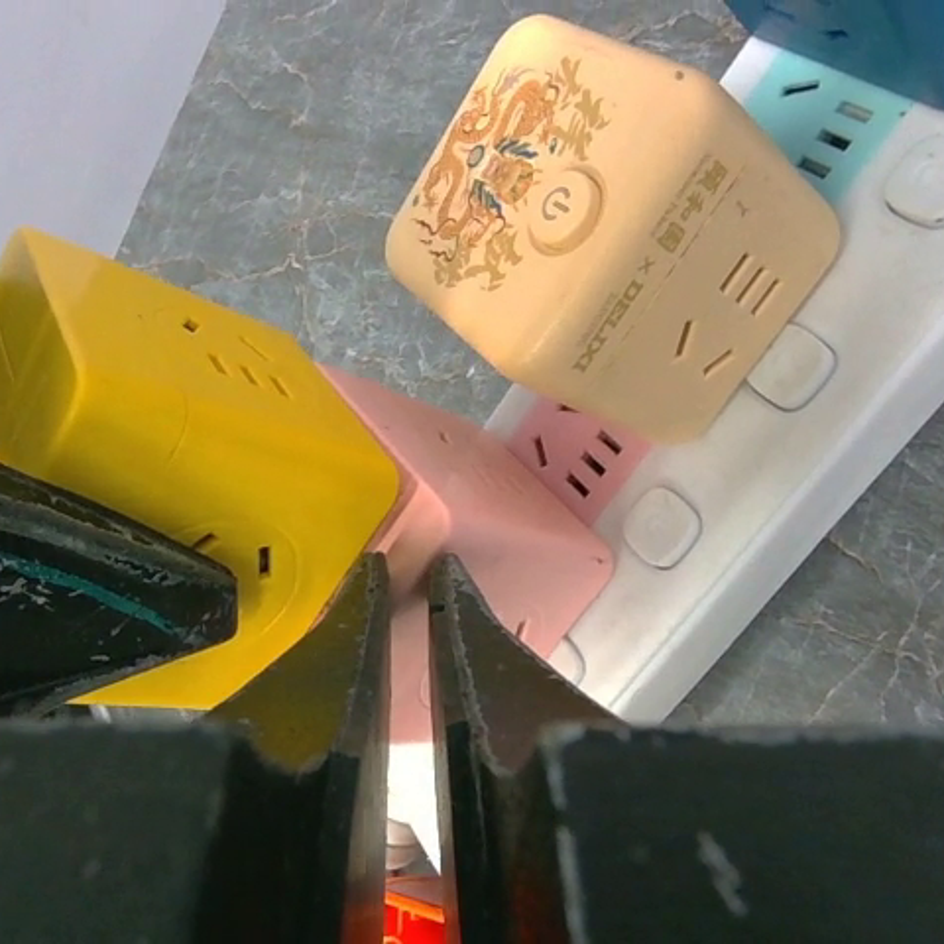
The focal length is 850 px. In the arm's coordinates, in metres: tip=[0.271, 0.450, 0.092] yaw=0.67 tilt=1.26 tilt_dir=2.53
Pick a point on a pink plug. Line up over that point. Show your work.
Pink plug: at (506, 524)
Where the gripper would land: (413, 570)
Gap right in the image ≈ 0.008 m
Gap up in the image ≈ 0.010 m
Image right, in the arm's axes = (cos(yaw), sin(yaw)) = (cos(0.67), sin(0.67)) = (0.784, 0.621)
Image up, in the arm's axes = (-sin(yaw), cos(yaw)) = (-0.621, 0.784)
Move = gap right × image right + gap up × image up = 0.008 × (0.784, 0.621) + 0.010 × (-0.621, 0.784) = (0.000, 0.013) m
New position = tip + move = (0.271, 0.450) + (0.000, 0.013) = (0.271, 0.463) m
Length of the move = √(0.000² + 0.013²) = 0.013 m
Lined up before the move (within 0.02 m)? 0.013 < 0.02, so yes
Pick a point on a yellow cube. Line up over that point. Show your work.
Yellow cube: at (164, 433)
Where the gripper would land: (413, 570)
Gap right in the image ≈ -0.003 m
Gap up in the image ≈ 0.014 m
Image right, in the arm's axes = (cos(yaw), sin(yaw)) = (cos(0.67), sin(0.67)) = (0.784, 0.621)
Image up, in the arm's axes = (-sin(yaw), cos(yaw)) = (-0.621, 0.784)
Move = gap right × image right + gap up × image up = -0.003 × (0.784, 0.621) + 0.014 × (-0.621, 0.784) = (-0.011, 0.009) m
New position = tip + move = (0.271, 0.450) + (-0.011, 0.009) = (0.260, 0.459) m
Length of the move = √((-0.011)² + 0.009²) = 0.014 m
Lined up before the move (within 0.02 m)? 0.014 < 0.02, so yes
